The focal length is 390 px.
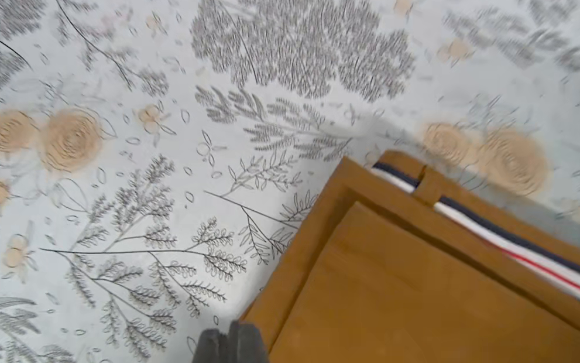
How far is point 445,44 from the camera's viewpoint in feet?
0.957

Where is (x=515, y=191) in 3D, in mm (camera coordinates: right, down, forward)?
(137, 3, 278)

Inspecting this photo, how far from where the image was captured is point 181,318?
0.752ft

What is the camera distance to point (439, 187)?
242 mm

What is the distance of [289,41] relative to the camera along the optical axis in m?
0.273

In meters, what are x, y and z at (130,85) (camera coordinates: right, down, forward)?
(-0.107, -0.060, 0.247)

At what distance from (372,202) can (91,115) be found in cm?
18.2

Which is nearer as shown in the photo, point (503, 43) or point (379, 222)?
point (379, 222)

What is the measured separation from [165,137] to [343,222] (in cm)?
11.8

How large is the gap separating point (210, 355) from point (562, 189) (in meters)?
0.271

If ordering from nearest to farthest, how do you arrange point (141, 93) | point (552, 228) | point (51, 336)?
point (51, 336)
point (141, 93)
point (552, 228)

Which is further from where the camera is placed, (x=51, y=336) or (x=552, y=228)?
(x=552, y=228)

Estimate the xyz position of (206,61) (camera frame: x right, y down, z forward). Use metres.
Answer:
(-0.057, -0.078, 0.260)

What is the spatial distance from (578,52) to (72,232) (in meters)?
0.359

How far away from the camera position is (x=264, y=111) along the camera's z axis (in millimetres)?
260

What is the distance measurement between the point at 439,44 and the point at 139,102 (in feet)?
0.699

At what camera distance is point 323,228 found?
0.233 m

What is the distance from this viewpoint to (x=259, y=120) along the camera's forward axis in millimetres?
258

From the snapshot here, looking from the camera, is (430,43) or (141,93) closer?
(141,93)

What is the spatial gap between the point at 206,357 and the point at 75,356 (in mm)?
173

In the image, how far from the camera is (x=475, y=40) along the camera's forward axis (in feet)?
0.973

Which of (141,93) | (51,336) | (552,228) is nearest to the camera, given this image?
(51,336)

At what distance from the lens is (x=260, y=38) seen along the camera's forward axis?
27.0 cm
